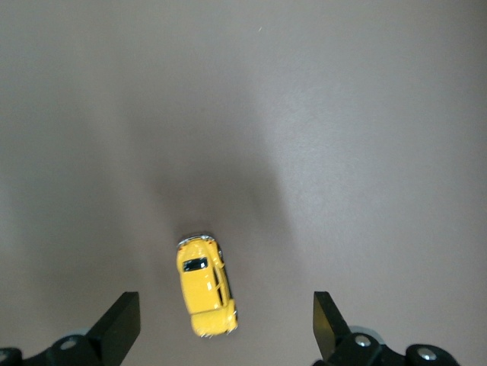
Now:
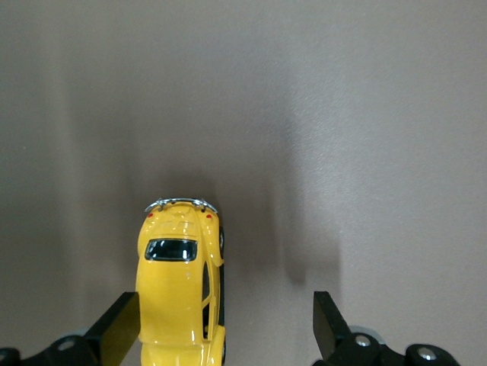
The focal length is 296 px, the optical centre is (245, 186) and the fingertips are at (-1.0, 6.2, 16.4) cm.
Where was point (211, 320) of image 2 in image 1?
[224, 295]
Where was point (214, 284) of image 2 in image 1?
[221, 276]
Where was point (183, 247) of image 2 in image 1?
[200, 262]
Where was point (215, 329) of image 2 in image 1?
[227, 300]
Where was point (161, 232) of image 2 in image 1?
[188, 256]
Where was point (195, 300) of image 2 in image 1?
[212, 287]
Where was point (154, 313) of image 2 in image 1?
[192, 298]
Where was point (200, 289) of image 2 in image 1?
[213, 281]
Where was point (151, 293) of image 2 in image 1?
[189, 288]
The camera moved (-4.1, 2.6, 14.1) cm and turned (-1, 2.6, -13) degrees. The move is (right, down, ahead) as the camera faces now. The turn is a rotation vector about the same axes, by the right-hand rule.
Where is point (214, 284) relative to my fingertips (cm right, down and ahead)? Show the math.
Match in image 1: (221, 276)
Lens distortion: small
Corrected for the turn = (221, 276) rotated by (1, -2.6, 13) degrees = (189, 262)
Disparity in x = 189 - 214 = -25 px
Pixels from centre = 189 - 245 = -56 px
Depth = (focal length * move right - pixels from centre * move ahead) / disparity = (296 * (-4.1) - (-56) * 14.1) / (-25) = (-1213.6 - (-789.6)) / (-25) = -424 / (-25) = 17.0 cm
Right of the camera = (x - centre x) * depth / focal length = (214 - 245) * 17.0 / 296 = -1.8 cm
Down from the camera = (y - centre y) * depth / focal length = (284 - 186) * 17.0 / 296 = 5.6 cm
From the fingertips = (right, down, depth) - fingertips = (-1.8, 5.6, 17.0) - (-1.0, 6.2, 16.4) = (-0.8, -0.6, 0.6) cm
Would the fingertips close on that exact spot? yes
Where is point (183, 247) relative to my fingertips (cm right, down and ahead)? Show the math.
Match in image 1: (200, 262)
Lens distortion: small
Corrected for the turn = (200, 262) rotated by (1, -2.6, 13) degrees = (171, 244)
Disparity in x = 171 - 183 = -12 px
Pixels from centre = 171 - 245 = -74 px
Depth = (focal length * move right - pixels from centre * move ahead) / disparity = (296 * (-4.1) - (-74) * 14.1) / (-12) = (-1213.6 - (-1043.4)) / (-12) = -170.2 / (-12) = 14.2 cm
Right of the camera = (x - centre x) * depth / focal length = (183 - 245) * 14.2 / 296 = -3.0 cm
Down from the camera = (y - centre y) * depth / focal length = (247 - 186) * 14.2 / 296 = 2.9 cm
From the fingertips = (right, down, depth) - fingertips = (-3.0, 2.9, 14.2) - (-1.0, 6.2, 16.4) = (-2.0, -3.3, -2.2) cm
Would the fingertips close on that exact spot? no
